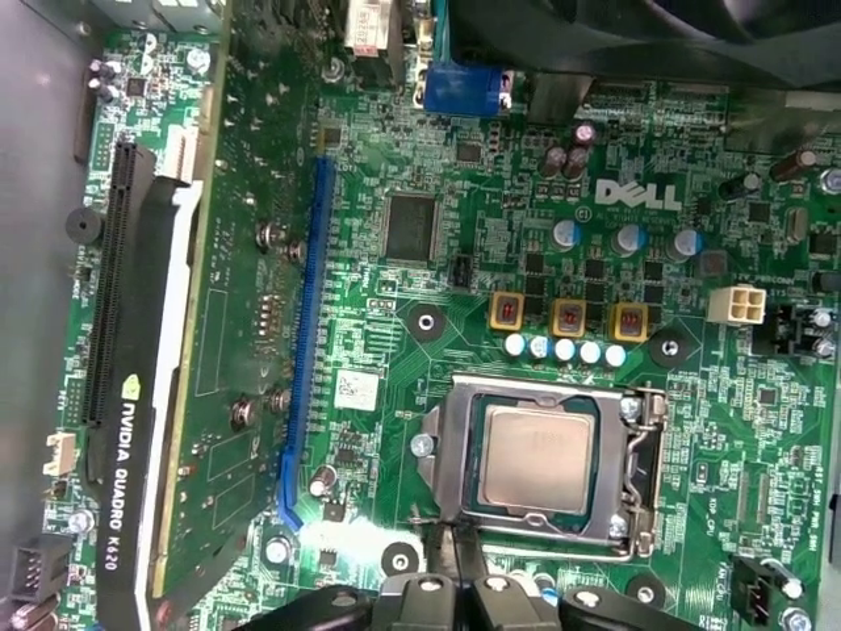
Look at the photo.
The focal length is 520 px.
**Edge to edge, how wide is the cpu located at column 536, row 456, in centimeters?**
3.2 cm

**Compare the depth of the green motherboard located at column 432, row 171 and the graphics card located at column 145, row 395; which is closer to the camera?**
The graphics card

